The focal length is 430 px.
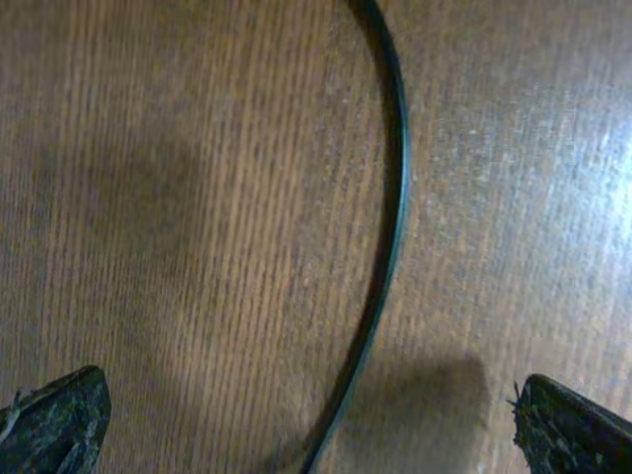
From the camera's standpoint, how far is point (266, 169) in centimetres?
11.6

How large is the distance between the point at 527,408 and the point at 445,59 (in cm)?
8.3

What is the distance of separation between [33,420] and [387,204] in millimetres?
86

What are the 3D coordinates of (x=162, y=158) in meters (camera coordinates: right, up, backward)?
(-0.044, 0.022, -0.122)

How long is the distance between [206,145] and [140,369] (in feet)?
0.230

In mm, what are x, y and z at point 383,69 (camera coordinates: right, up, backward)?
(17, 43, -108)

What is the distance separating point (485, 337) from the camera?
109 millimetres

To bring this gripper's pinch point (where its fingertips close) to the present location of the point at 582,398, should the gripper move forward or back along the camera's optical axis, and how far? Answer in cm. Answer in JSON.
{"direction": "back", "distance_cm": 1.7}

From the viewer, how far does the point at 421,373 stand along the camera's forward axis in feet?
0.370

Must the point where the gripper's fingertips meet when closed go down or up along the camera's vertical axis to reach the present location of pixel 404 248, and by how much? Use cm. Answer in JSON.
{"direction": "up", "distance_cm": 3.2}

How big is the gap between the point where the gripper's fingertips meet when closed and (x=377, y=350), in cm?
2.6

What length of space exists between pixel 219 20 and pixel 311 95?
3.3 cm

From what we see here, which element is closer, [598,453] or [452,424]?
[598,453]

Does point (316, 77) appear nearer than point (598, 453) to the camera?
No

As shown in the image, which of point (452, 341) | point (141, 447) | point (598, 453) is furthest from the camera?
point (141, 447)

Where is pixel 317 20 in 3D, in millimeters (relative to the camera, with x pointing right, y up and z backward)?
(1, 56, -110)

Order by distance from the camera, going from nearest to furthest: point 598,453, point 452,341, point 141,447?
1. point 598,453
2. point 452,341
3. point 141,447

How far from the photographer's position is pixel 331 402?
11.8 centimetres

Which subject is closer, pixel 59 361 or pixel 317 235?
pixel 317 235

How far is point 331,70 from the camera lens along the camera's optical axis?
0.363 ft

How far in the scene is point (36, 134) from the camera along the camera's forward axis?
0.130 m

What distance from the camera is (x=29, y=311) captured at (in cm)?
13.6

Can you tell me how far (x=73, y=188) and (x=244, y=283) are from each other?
6.1cm

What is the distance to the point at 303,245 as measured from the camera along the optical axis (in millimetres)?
116

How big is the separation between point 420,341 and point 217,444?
67mm

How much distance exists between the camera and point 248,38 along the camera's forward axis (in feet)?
0.375

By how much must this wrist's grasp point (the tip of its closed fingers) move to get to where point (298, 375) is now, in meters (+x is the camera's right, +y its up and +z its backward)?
(-0.005, -0.004, -0.024)
